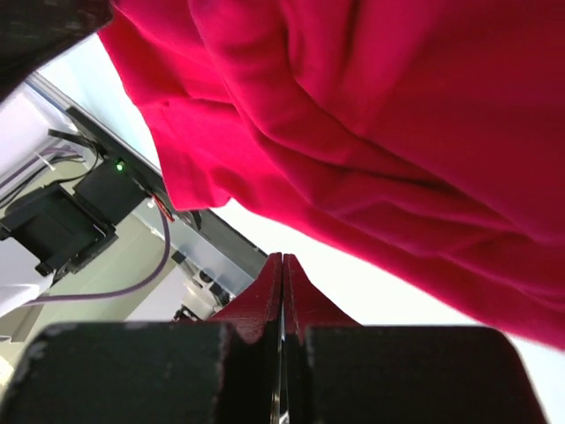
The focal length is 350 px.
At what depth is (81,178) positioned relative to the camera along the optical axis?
15.09 inches

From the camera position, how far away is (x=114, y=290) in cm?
171.6

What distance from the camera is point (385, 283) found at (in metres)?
0.210

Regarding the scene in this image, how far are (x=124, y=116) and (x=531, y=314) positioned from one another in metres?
0.316

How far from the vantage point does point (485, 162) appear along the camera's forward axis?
8.5 centimetres

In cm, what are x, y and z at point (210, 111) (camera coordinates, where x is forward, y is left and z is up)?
(16.7, 3.7, 5.0)

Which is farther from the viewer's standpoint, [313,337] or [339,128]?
[339,128]

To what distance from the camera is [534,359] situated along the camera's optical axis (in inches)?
6.25

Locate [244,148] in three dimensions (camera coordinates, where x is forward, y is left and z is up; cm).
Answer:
(17.9, 2.2, 3.4)

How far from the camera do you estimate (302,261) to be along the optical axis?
28.0cm

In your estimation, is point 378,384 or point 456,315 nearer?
point 378,384

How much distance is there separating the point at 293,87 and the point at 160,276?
6.956ft

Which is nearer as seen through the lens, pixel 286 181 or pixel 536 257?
pixel 536 257

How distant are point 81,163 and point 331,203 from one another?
739mm

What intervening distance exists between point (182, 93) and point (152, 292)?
2.093 meters

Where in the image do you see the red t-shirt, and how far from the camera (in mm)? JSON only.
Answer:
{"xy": [397, 106], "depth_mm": 92}

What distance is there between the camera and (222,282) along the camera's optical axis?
0.727 m

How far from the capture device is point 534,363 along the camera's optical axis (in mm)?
161
